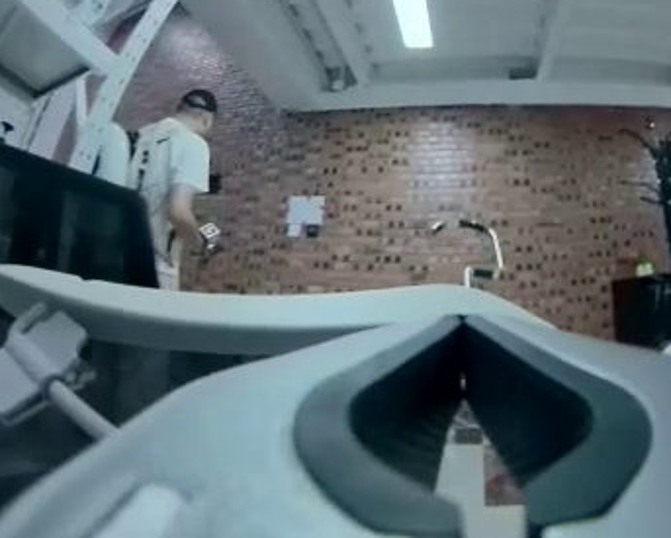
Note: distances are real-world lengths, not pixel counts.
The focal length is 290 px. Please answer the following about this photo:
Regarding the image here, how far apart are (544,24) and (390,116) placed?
124.4cm

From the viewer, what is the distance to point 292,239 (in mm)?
2042

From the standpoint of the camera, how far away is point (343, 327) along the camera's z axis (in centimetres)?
12.5

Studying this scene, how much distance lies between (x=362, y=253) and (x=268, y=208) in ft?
2.49

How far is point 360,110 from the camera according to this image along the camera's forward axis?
1.91 meters

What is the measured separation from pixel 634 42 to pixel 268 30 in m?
2.51

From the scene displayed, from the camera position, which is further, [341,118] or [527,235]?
[341,118]

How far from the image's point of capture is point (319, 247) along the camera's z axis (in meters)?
1.97

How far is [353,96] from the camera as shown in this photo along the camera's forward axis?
193.7 cm

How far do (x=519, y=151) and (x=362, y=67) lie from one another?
1.29 m

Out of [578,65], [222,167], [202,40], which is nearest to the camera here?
[578,65]

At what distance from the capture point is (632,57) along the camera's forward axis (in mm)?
993

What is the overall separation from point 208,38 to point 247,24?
200.1 cm

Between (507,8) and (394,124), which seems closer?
(507,8)

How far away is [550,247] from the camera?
1.43m

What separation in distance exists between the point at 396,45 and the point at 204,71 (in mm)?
2035

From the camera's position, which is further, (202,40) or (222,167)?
(202,40)

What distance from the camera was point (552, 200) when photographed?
1413 mm

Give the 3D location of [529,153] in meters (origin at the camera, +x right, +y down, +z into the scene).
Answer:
(1.198, -0.685, 1.462)

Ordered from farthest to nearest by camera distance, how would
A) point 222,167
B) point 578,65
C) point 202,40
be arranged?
point 202,40, point 222,167, point 578,65

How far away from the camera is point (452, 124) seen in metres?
1.66

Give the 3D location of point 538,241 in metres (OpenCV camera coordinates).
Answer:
(1.171, -0.099, 1.457)

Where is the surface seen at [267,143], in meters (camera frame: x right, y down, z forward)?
(-0.563, -0.909, 2.180)
